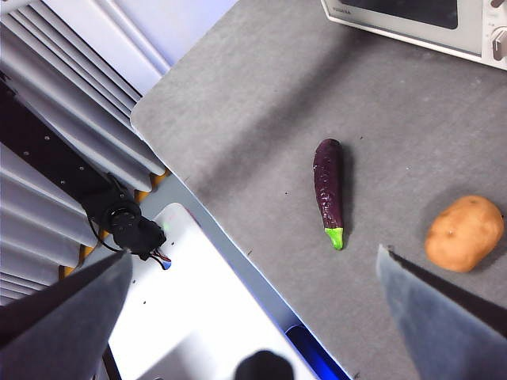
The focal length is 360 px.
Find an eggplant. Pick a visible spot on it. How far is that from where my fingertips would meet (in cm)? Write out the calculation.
Where the fingertips would meet: at (259, 257), depth ≈ 13.4 cm
Eggplant: at (329, 186), depth ≈ 49.4 cm
Ahead = object depth − fingertip depth = 49.4 − 13.4 = 36.0 cm
Right of the fingertips ≈ 9.6 cm
Down from the fingertips ≈ -2.9 cm
Straight-line distance = √(ahead² + right² + down²) = √(36.0² + 9.6² + (-2.9)²) = 37.4 cm
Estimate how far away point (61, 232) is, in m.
1.681
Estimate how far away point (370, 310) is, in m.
0.429
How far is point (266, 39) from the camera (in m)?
0.768
